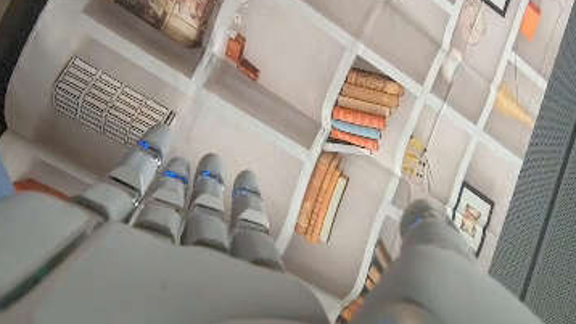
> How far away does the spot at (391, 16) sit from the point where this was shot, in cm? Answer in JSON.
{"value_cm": 59.6}
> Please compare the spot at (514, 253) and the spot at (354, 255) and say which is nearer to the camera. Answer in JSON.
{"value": "spot at (354, 255)"}
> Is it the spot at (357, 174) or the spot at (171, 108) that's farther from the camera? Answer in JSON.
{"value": "spot at (357, 174)"}
